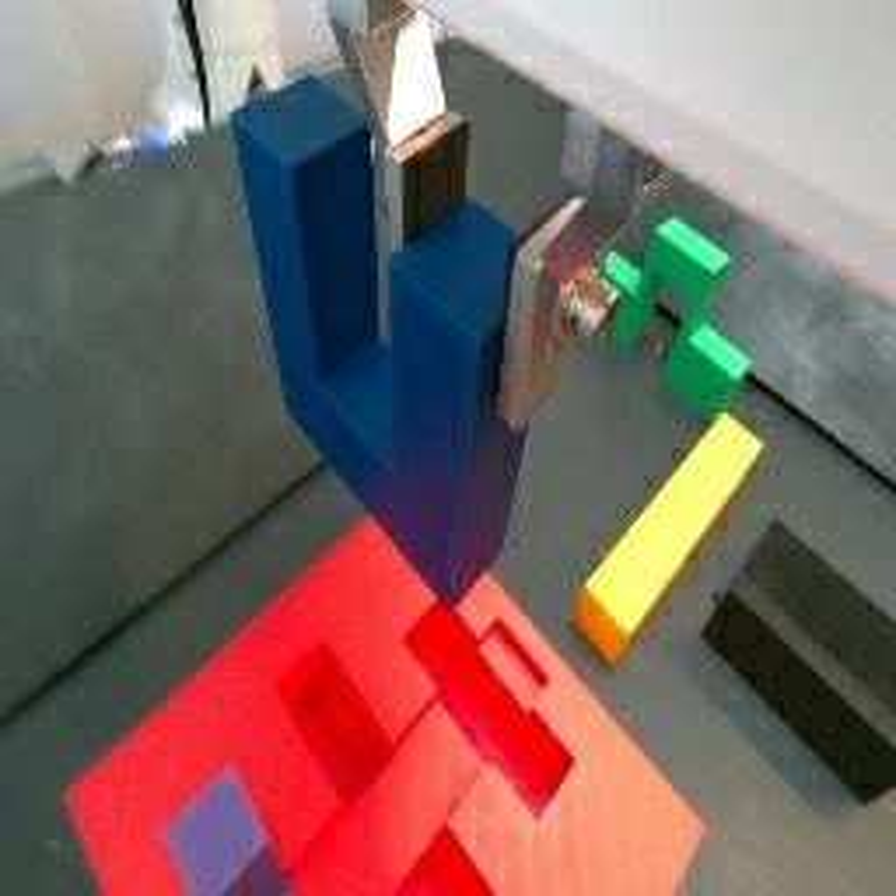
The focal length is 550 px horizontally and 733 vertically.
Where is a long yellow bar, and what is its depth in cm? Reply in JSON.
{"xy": [621, 596], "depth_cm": 36.9}
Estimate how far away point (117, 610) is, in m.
0.365
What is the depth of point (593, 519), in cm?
44.8
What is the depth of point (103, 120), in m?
0.693
